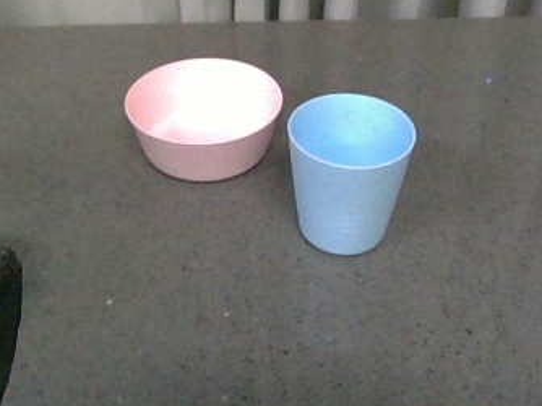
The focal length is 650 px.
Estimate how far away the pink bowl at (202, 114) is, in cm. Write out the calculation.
Physical span ≈ 11.3 cm
Edges: (130, 120), (275, 120)
Span in pixels = 275 - 130 = 145 px
Depth = focal length × physical span / span in pixels = 650 × 11.3 / 145 = 50.7 cm
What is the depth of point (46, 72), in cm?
64.4
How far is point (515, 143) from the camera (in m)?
0.530
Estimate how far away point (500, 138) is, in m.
0.534
